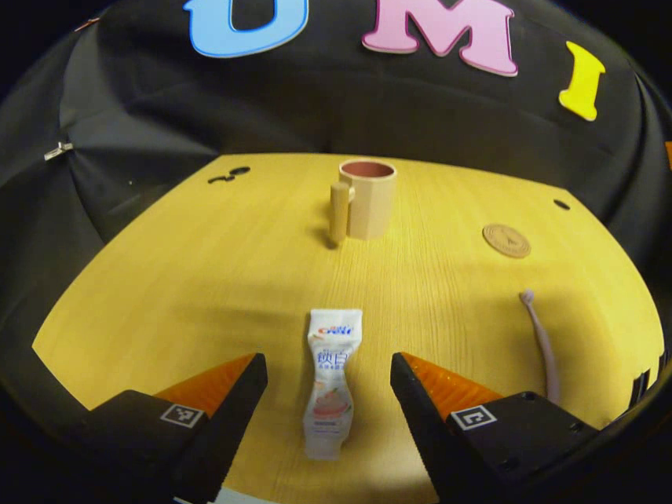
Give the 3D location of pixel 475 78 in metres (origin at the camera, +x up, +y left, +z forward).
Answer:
(0.429, -0.311, 0.360)

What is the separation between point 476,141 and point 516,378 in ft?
1.931

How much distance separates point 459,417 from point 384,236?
0.326 m

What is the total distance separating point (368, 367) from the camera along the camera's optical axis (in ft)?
0.696

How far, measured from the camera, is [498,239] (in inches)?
14.58

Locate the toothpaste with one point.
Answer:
(330, 386)

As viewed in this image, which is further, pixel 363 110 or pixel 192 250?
pixel 363 110

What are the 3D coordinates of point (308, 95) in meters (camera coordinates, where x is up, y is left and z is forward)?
(0.414, 0.062, 0.478)

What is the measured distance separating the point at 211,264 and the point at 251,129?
1.554 ft

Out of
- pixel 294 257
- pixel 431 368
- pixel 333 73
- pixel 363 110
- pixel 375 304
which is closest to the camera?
pixel 431 368

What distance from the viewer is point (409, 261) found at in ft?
1.099

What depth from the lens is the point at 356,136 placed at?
0.567 metres

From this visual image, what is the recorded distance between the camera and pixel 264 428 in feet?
0.523

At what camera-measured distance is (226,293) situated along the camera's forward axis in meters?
0.285

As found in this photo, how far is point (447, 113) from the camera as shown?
18.11 inches

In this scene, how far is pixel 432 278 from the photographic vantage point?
31.1 centimetres

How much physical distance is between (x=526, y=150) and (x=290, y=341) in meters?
0.727

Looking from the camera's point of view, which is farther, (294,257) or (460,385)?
(294,257)

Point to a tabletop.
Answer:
[490, 319]
